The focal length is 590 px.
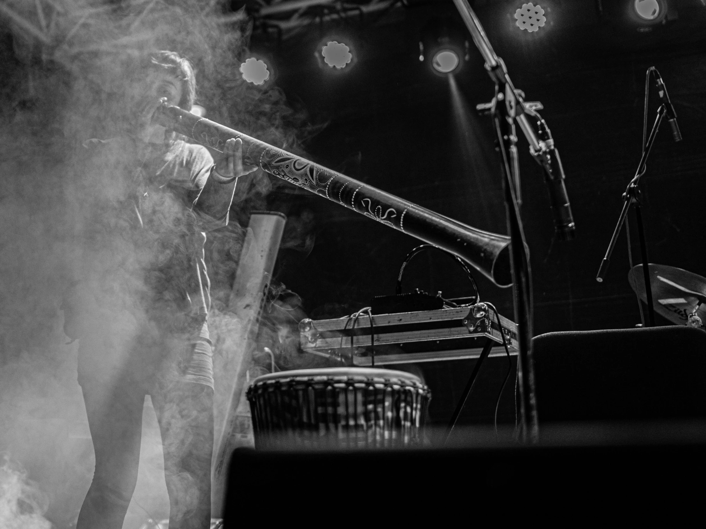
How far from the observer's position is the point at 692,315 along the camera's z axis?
3328mm

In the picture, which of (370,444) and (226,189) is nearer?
(370,444)

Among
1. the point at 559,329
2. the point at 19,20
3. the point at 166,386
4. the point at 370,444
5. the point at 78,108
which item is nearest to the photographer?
the point at 370,444

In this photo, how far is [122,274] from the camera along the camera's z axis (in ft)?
6.51

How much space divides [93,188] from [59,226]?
34.4 inches

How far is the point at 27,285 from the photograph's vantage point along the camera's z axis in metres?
3.27

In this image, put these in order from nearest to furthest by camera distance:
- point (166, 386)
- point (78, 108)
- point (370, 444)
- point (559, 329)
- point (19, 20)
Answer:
point (370, 444), point (166, 386), point (78, 108), point (19, 20), point (559, 329)

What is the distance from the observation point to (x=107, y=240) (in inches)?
80.5

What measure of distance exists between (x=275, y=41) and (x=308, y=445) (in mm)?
5098

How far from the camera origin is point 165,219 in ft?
6.96

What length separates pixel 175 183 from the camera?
206 cm

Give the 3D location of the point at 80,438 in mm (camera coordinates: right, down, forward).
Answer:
(-1465, 938, 3188)

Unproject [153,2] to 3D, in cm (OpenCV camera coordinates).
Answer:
(-119, -157, 355)

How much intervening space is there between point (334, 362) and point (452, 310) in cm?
159

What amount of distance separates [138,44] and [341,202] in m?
2.43

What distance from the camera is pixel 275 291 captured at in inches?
195

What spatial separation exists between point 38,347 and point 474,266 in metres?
2.88

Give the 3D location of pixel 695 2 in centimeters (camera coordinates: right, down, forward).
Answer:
(261, -200, 452)

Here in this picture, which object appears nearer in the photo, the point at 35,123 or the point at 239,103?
the point at 35,123

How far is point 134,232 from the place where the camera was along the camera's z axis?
2031mm

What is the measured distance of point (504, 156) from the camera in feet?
3.70

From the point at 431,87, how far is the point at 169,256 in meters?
3.61
